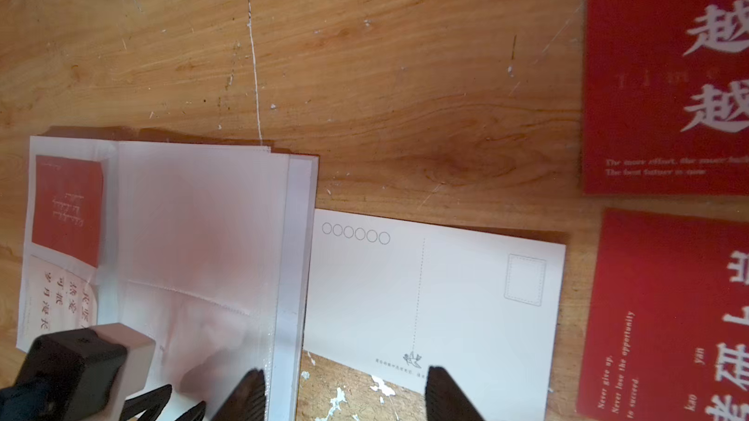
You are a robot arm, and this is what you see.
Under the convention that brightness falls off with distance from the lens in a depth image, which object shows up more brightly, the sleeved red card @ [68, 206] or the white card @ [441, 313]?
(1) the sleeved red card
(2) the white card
2
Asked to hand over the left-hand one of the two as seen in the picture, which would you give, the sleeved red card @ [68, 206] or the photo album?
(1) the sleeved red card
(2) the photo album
1
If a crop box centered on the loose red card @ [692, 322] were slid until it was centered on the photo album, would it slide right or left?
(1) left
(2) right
1
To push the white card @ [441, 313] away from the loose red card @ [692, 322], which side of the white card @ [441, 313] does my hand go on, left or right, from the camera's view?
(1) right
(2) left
1
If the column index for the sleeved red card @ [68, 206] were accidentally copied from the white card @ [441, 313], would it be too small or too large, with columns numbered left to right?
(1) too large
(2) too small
1
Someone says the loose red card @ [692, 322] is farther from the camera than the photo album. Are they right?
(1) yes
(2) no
2
